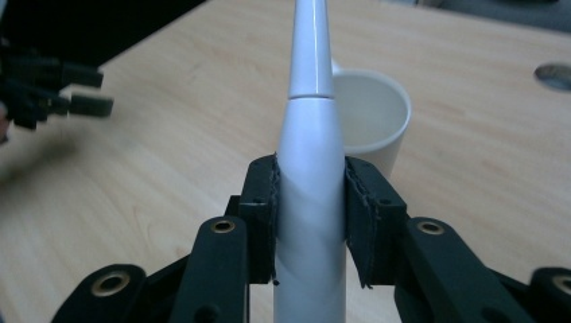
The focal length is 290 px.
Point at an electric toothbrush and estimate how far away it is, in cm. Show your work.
Position in the image: (310, 175)
Endpoints: (278, 161), (344, 161)
Span in pixels = 344 - 278 = 66 px
True span ≈ 2.1 cm
Distance = focal length × true span / span in pixels = 290 × 2.1 / 66 = 9.2 cm
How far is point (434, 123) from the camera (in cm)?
30.2
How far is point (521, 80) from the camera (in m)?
0.321
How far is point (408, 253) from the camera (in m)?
0.066
